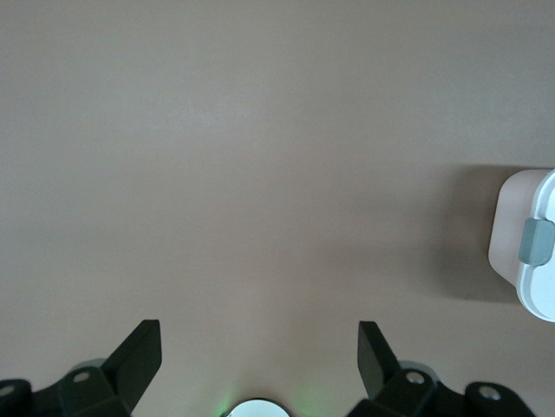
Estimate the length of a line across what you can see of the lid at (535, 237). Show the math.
Actual size ≈ 18.3 cm
Endpoints: (535, 190), (535, 315)
Apparent size = 315 - 190 = 125 px
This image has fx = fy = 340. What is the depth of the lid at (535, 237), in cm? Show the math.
Distance = focal length × actual size / apparent size = 340 × 18.3 / 125 = 49.8 cm
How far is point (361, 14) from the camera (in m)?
0.570
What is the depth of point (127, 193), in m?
0.649
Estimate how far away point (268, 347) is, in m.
0.688
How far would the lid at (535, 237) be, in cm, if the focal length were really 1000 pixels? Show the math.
Distance = focal length × actual size / apparent size = 1000 × 18.3 / 125 = 146.4 cm
